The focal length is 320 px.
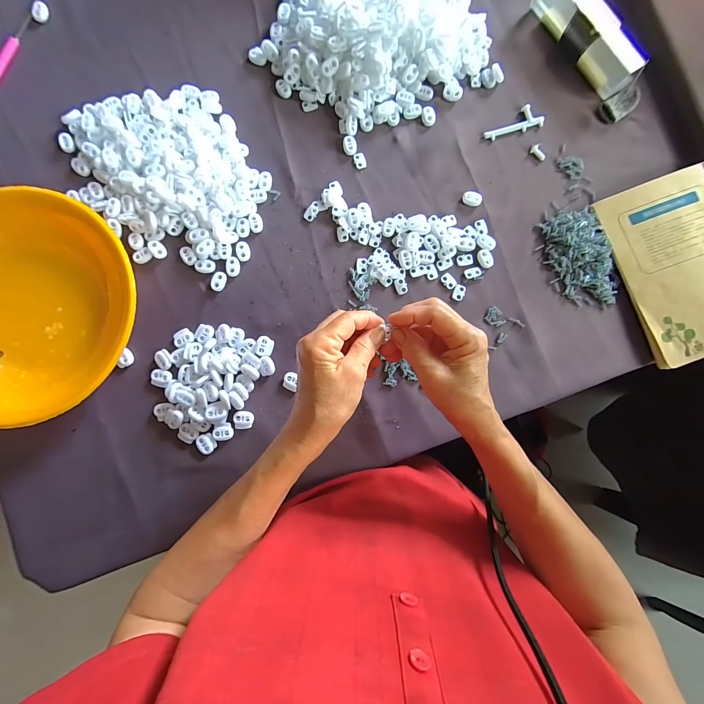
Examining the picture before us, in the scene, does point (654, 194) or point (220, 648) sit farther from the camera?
point (654, 194)

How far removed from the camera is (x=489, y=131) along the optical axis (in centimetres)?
39.5

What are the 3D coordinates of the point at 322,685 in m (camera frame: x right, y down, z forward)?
(-0.015, 0.173, 0.168)

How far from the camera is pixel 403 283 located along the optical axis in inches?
14.75

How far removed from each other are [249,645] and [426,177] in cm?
45.6

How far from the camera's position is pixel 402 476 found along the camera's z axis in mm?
353

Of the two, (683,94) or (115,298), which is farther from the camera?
(683,94)

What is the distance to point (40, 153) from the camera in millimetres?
383

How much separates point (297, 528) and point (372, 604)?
0.309 ft

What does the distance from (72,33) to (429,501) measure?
27.44 inches

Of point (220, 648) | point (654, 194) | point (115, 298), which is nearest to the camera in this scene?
point (220, 648)

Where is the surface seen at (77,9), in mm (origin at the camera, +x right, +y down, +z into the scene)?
(-340, -425, 401)

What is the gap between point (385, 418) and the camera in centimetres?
36.5

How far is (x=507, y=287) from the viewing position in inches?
15.03

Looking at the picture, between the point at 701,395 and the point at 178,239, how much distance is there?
2.386 ft

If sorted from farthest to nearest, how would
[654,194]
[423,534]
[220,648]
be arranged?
1. [654,194]
2. [423,534]
3. [220,648]

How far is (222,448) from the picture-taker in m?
0.36

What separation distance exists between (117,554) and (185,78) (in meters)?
0.55

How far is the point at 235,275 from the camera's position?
374 millimetres

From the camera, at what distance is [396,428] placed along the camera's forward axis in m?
0.36

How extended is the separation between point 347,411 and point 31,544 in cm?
38.9

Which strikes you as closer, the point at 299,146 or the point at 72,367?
the point at 72,367

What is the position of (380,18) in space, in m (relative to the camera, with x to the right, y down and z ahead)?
(0.031, -0.372, 0.360)
